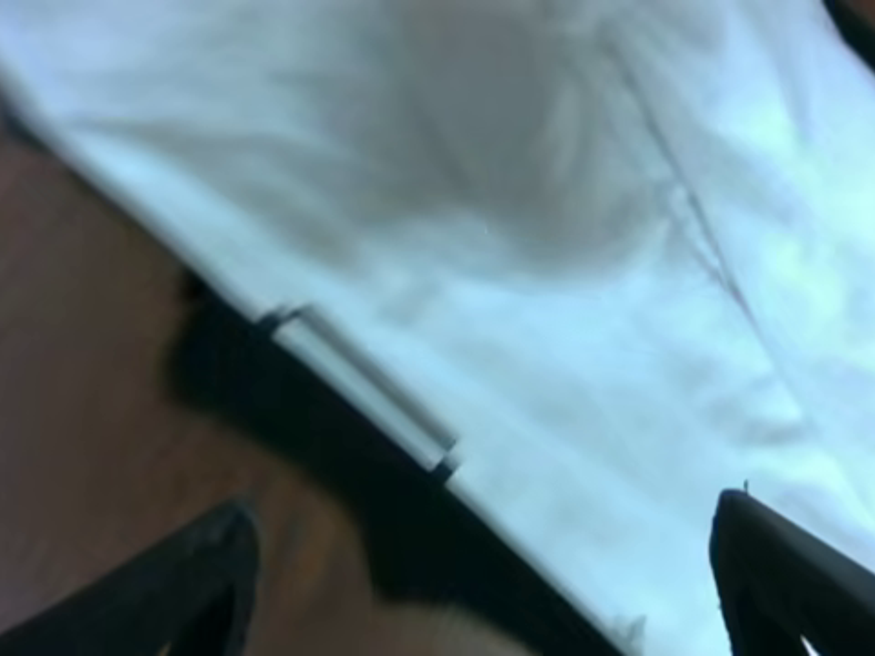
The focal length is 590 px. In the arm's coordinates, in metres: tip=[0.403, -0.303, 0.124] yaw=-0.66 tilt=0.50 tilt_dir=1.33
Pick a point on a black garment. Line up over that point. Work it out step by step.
Black garment: at (319, 458)
Where the gripper would land: (552, 430)
Offset right in the image: about -0.096 m
Offset up in the image: about -0.016 m
Image right, in the arm's axes = (cos(yaw), sin(yaw)) = (cos(-0.66), sin(-0.66)) = (0.790, -0.613)
Image up, in the arm's axes = (-sin(yaw), cos(yaw)) = (0.613, 0.790)
Move = offset right * image right + offset up * image up = -0.096 * (0.790, -0.613) + (-0.016) * (0.613, 0.790) = (-0.086, 0.046) m
Goal = tip + move = (0.403, -0.303) + (-0.086, 0.046) = (0.317, -0.257) m
Distance to move = sqrt((-0.086)^2 + 0.046^2) = 0.098 m
Lined up already (within 0.02 m)? 0.098 >= 0.02, so no
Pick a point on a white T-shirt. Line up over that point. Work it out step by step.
White T-shirt: at (631, 219)
Where the gripper would land: (552, 430)
Offset right in the image: about 0.028 m
Offset up in the image: about 0.075 m
Image right, in the arm's axes = (cos(yaw), sin(yaw)) = (cos(-0.66), sin(-0.66)) = (0.790, -0.613)
Image up, in the arm's axes = (-sin(yaw), cos(yaw)) = (0.613, 0.790)
Move = offset right * image right + offset up * image up = 0.028 * (0.790, -0.613) + 0.075 * (0.613, 0.790) = (0.068, 0.042) m
Goal = tip + move = (0.403, -0.303) + (0.068, 0.042) = (0.471, -0.261) m
Distance to move = sqrt(0.068^2 + 0.042^2) = 0.080 m
Lined up already (within 0.02 m)? 0.080 >= 0.02, so no
